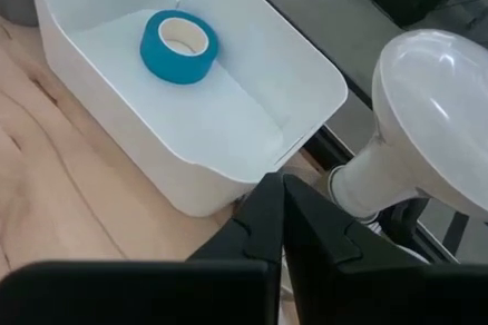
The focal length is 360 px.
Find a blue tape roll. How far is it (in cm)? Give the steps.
Pixel: (182, 65)
Opposite edges: (142, 35), (214, 59)
Apparent span = √((214 − 142)² + (59 − 35)²) = 76 px
True span ≈ 6.0 cm
Distance from the camera = focal length × true span / apparent span = 360 × 6.0 / 76 = 28.4 cm
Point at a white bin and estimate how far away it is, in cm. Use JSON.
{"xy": [208, 134], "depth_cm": 29.2}
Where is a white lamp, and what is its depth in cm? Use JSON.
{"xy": [466, 148], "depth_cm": 12.8}
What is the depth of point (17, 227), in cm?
20.4
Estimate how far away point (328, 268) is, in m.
0.063
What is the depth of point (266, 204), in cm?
8.2
